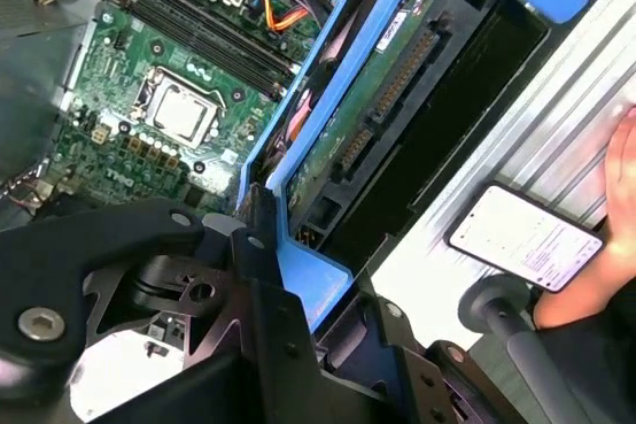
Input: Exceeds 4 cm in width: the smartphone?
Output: yes
